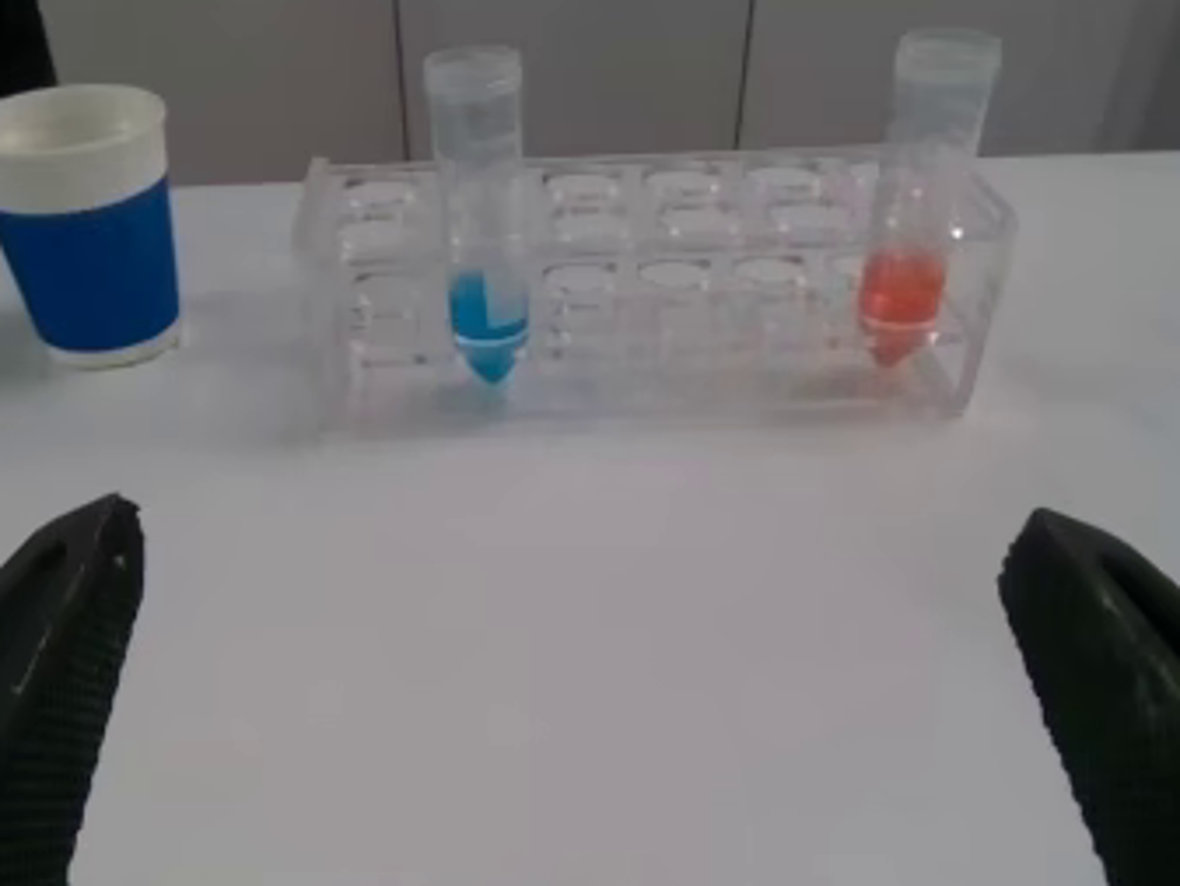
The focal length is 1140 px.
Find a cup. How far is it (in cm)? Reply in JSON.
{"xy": [92, 306], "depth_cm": 44.4}
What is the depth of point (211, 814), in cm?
29.3
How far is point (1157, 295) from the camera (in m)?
0.47
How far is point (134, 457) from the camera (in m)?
0.42
